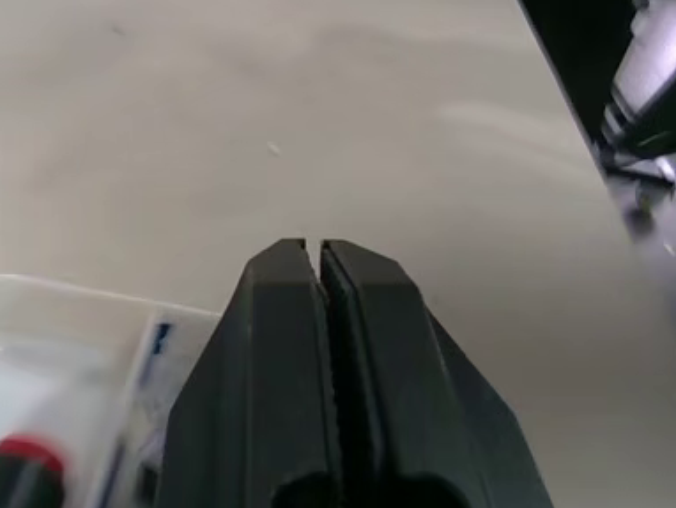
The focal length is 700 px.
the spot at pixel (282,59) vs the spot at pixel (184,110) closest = spot at pixel (184,110)
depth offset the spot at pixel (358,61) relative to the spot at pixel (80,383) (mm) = 172
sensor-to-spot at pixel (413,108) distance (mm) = 314
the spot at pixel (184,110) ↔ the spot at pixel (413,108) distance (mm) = 104
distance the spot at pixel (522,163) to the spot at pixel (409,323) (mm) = 239
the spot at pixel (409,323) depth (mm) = 75
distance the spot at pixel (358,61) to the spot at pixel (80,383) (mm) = 224
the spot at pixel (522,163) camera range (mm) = 299
